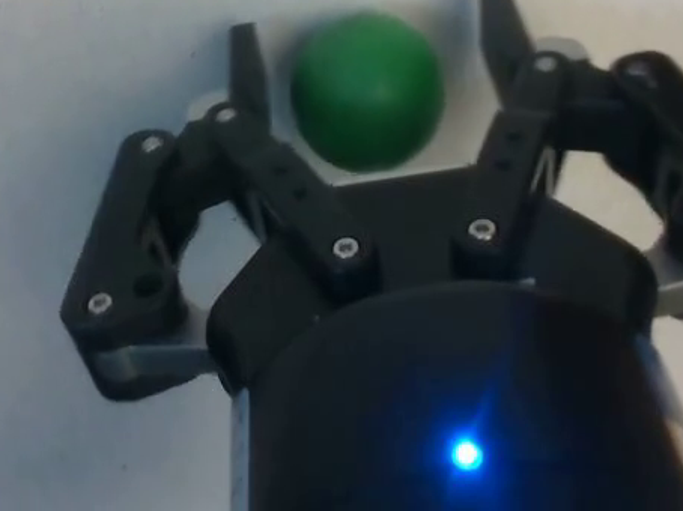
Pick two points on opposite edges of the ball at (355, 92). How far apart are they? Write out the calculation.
True size ~ 4.2 cm
Opposite edges: (291, 98), (444, 86)
Apparent size = sqrt((444 - 291)**2 + (98 - 86)**2) = 153 px
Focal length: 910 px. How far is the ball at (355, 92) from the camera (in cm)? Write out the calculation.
Depth = focal length * true size / apparent size = 910 * 4.2 / 153 = 25.0 cm
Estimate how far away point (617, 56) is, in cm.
27.5
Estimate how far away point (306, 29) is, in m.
0.27
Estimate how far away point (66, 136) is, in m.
0.29
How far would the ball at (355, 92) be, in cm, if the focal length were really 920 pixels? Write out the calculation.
Depth = focal length * true size / apparent size = 920 * 4.2 / 153 = 25.3 cm
